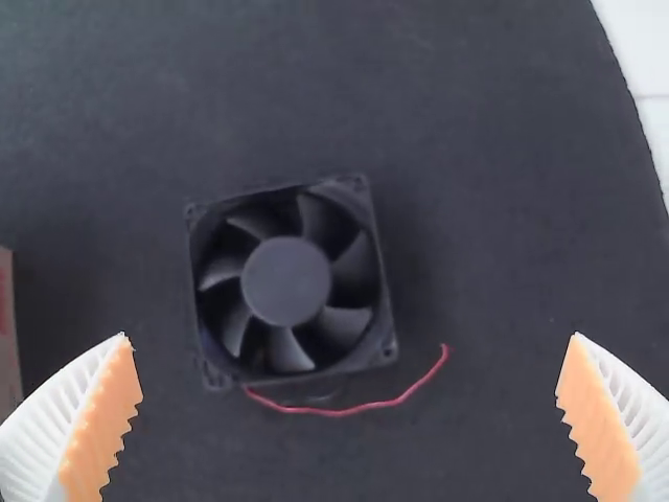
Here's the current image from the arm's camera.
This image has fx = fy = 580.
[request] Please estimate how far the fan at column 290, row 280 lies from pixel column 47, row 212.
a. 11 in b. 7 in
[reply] b
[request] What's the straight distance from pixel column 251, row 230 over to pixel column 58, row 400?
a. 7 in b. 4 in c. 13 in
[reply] a
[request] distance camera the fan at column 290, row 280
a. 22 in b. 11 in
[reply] b
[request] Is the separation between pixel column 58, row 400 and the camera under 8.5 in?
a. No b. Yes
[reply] b
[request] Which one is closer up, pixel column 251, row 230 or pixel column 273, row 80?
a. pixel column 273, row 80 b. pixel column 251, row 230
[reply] b
